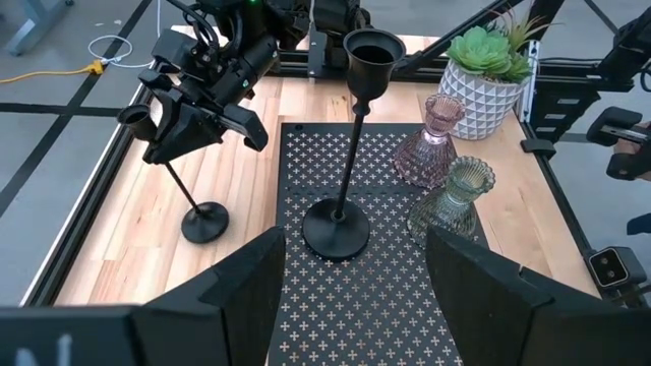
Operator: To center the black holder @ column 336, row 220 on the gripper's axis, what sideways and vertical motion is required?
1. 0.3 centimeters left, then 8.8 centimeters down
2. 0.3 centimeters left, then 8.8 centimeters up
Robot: 1.
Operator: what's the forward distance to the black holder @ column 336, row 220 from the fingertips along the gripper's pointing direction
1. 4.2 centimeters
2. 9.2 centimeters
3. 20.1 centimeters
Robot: 3.
